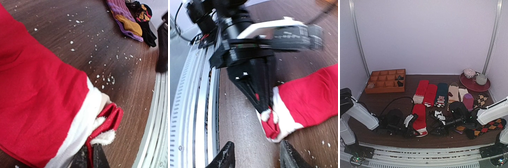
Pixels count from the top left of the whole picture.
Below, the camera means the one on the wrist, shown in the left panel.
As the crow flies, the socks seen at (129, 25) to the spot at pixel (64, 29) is 14.4 centimetres.
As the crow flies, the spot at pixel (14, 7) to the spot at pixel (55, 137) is 13.4 centimetres.
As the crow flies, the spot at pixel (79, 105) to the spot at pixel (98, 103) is 1.7 centimetres.
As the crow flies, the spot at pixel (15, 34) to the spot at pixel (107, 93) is 11.0 centimetres.
